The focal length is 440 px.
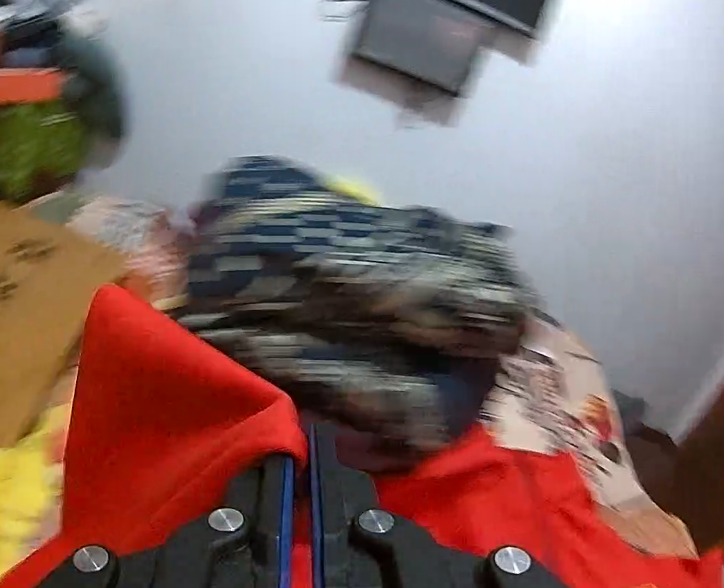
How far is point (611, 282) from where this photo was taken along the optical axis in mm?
1575

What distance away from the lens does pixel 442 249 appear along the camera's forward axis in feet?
0.92

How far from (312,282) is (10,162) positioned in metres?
1.31

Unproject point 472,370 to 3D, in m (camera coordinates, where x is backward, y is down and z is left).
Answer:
(-0.274, 0.048, -0.072)

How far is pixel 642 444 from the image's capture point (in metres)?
1.83

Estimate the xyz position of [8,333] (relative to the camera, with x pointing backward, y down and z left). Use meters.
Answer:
(-0.414, 0.042, 0.439)

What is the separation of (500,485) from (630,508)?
36.6 cm

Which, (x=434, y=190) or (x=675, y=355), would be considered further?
(x=675, y=355)

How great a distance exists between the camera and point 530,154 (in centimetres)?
138.5

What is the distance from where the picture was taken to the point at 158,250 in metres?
0.84

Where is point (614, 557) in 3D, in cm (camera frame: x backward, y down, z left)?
(-35.1, 27.3, -28.7)

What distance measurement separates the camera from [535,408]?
654mm

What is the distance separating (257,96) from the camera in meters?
1.32

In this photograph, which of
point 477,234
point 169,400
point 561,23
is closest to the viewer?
point 169,400

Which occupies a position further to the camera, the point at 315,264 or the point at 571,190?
the point at 571,190

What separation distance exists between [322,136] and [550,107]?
79.2 cm

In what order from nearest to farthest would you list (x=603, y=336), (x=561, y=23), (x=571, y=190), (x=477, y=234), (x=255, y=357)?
(x=255, y=357), (x=477, y=234), (x=561, y=23), (x=571, y=190), (x=603, y=336)

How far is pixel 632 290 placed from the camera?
158.5 cm

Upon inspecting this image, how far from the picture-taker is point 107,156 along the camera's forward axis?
138.2 cm

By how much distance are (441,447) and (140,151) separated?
153.8cm

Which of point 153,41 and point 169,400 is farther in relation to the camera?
point 153,41

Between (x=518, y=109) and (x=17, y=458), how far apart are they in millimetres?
1538

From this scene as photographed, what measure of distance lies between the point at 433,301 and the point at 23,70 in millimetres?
1311
